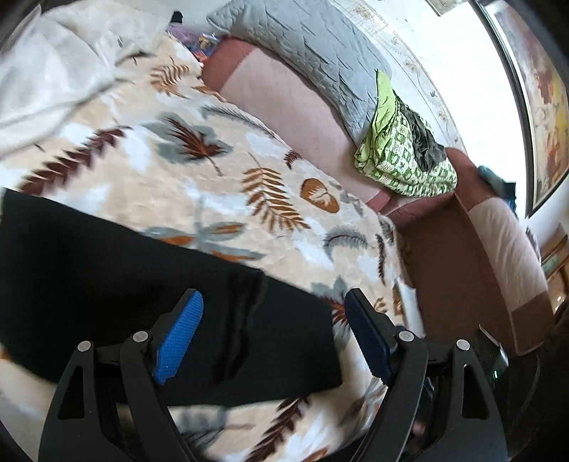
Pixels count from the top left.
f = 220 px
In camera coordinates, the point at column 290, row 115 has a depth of 21.6 inches.
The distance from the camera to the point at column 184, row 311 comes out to 3.6 inches.
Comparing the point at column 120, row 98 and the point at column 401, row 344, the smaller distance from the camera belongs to the point at column 401, row 344.
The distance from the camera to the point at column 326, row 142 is 23.5 inches.
